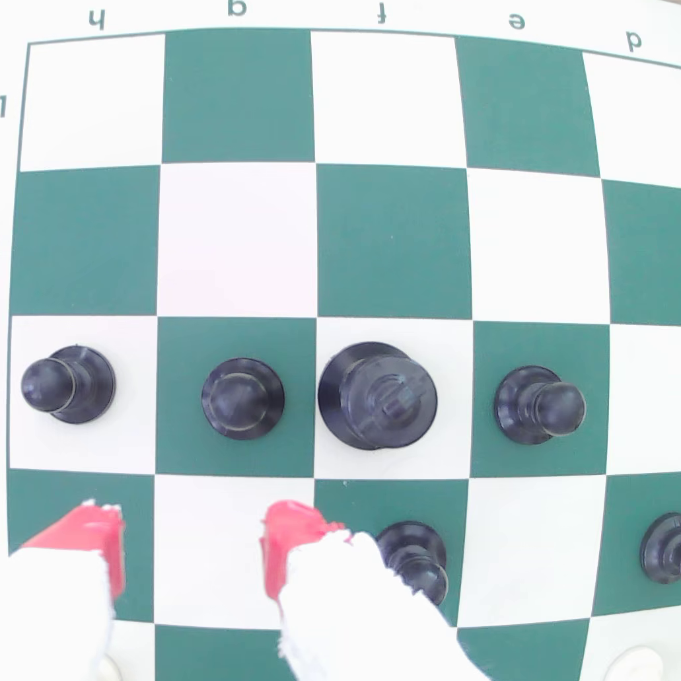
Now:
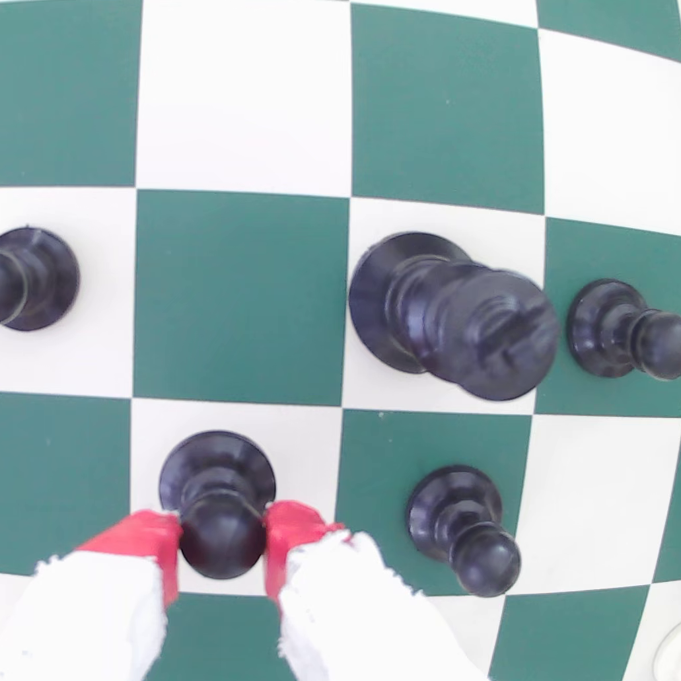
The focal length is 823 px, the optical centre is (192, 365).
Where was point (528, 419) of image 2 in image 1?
[465, 481]
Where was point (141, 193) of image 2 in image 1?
[161, 319]
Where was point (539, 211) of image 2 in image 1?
[468, 316]
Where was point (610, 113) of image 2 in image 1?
[527, 231]
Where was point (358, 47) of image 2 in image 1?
[323, 197]
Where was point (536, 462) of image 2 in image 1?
[475, 517]
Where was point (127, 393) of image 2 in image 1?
[151, 471]
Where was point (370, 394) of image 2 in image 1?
[336, 467]
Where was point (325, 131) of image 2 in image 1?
[296, 268]
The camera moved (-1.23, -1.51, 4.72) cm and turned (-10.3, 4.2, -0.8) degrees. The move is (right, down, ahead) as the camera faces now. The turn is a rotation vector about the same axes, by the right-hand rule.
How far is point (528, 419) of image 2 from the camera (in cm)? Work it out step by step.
Same point in image 1: (465, 481)
Lens distortion: too large to triangulate
Depth by eye: about 14.3 cm
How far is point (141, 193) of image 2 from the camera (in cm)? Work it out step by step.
Same point in image 1: (161, 319)
Lens distortion: small
Corrected for the turn = (161, 319) rotated by (10.3, -4.2, 0.8) degrees = (100, 166)
Parallax in x = 100 - 141 = -41 px
Pixels from centre = 100 - 192 = -92 px
Depth = (focal length * move right - pixels from centre * move ahead) / parallax = (823 * (-1.23) - (-92) * 4.72) / (-41) = (-1012.29 - (-434.24)) / (-41) = -578.05 / (-41) = 14.1 cm
